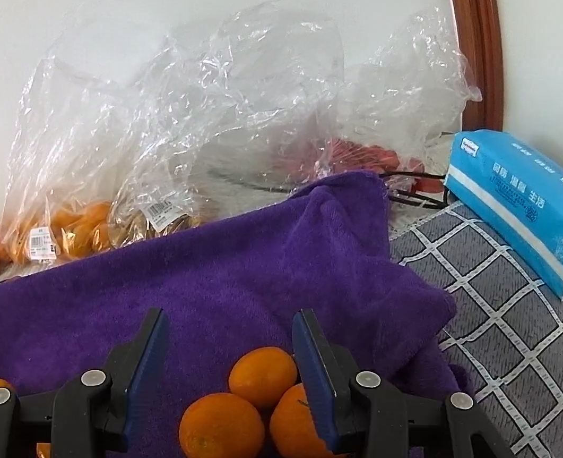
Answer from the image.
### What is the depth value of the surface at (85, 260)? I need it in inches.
9.4 in

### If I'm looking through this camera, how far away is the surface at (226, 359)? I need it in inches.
7.2 in

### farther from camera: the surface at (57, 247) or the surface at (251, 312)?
the surface at (57, 247)

